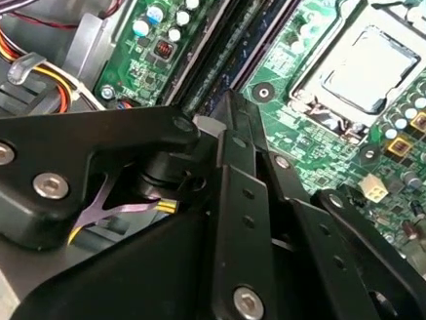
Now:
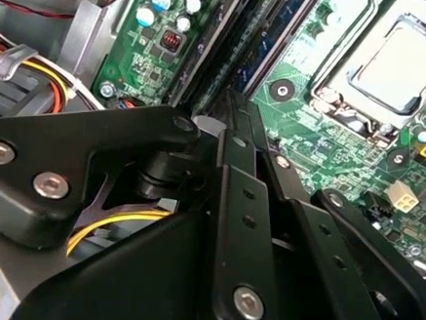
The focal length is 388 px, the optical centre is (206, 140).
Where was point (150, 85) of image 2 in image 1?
[146, 88]
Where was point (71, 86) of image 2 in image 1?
[75, 89]
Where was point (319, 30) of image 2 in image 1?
[294, 39]
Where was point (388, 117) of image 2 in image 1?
[358, 116]
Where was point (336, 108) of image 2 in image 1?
[312, 108]
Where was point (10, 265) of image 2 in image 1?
on the gripper
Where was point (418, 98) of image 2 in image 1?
[384, 99]
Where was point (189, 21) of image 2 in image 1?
[179, 32]
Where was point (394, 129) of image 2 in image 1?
[364, 127]
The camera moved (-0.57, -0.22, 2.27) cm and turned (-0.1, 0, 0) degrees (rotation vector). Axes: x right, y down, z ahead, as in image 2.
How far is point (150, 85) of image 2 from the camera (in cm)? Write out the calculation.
Same point in image 1: (146, 88)
Lens distortion: small
With the camera's turn undone = (146, 88) rotated by (0.1, 0, 0) degrees = (146, 87)
Parallax in x = 146 - 150 = -4 px, too small to triangulate
Depth: about 19.0 cm
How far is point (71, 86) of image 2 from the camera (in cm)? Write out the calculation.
Same point in image 1: (75, 89)
Lens distortion: small
With the camera's turn undone = (75, 89) rotated by (0.1, 0, 0) degrees = (75, 88)
Parallax in x = 75 - 71 = 4 px, too small to triangulate
Depth: about 17.7 cm
